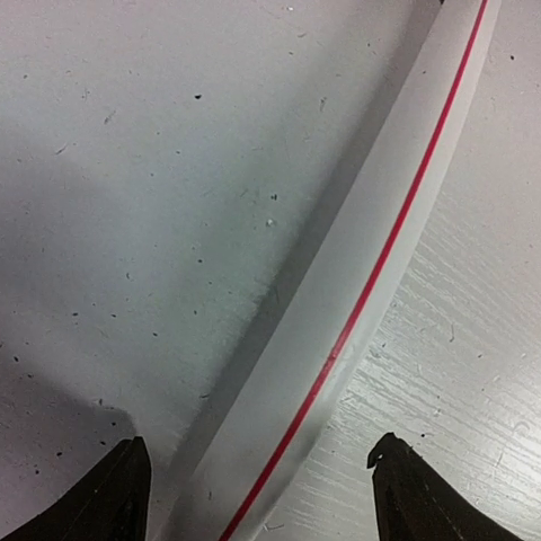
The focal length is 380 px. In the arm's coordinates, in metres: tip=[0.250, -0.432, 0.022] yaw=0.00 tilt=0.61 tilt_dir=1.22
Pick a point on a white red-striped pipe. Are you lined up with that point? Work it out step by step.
White red-striped pipe: pixel (267, 434)
Going straight down, the gripper lands at: (253, 436)
Error right in the image ≈ 0.004 m
Error up in the image ≈ 0.000 m
Image right, in the arm's axes = (cos(yaw), sin(yaw)) = (cos(0.00), sin(0.00)) = (1.000, 0.000)
Image up, in the arm's axes = (-sin(yaw), cos(yaw)) = (0.000, 1.000)
Move = error right × image right + error up × image up = 0.004 × (1.000, 0.000) + 0.000 × (0.000, 1.000) = (0.004, 0.000) m
New position = tip + move = (0.250, -0.432) + (0.004, 0.000) = (0.254, -0.432) m
Length of the move = √(0.004² + 0.000²) = 0.004 m
Lined up (within 0.02 m)? 0.004 < 0.02, so yes
